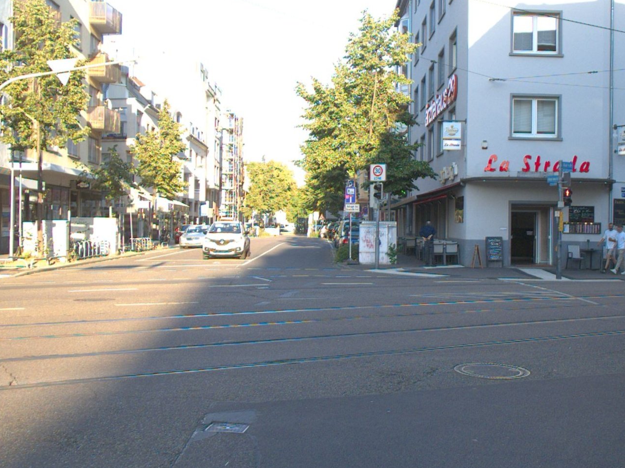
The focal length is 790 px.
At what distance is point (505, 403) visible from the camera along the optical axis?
6.64 metres

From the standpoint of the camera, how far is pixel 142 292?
1764cm

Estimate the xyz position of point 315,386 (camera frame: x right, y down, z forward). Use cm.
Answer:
(3, 134, 727)

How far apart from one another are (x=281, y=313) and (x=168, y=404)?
6993mm

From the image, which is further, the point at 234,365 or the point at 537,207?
the point at 537,207

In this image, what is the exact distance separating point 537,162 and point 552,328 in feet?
63.6

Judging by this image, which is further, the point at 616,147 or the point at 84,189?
the point at 84,189

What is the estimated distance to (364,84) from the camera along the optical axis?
3317 cm

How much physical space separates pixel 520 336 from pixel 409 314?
2.96 metres

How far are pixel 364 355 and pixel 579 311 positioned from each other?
20.1 feet

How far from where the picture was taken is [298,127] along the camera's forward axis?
110 ft

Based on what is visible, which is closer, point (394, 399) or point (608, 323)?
point (394, 399)

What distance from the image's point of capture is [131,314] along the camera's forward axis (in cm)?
1308

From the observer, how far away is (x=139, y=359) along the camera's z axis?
8800 mm

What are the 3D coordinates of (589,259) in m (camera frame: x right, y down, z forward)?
(10.65, 0.93, 29.70)

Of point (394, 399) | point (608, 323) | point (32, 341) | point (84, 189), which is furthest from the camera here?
point (84, 189)

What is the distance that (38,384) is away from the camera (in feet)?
24.3

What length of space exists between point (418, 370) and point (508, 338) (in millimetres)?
2881

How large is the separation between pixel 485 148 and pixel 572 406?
2410 centimetres

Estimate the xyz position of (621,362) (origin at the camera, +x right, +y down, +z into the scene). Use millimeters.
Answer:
(3420, 1369, 8547)

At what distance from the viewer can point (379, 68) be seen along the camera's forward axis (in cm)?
3330

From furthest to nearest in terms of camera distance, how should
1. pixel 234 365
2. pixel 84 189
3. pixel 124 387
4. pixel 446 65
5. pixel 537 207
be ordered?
pixel 84 189, pixel 446 65, pixel 537 207, pixel 234 365, pixel 124 387

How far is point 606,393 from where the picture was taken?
7026mm
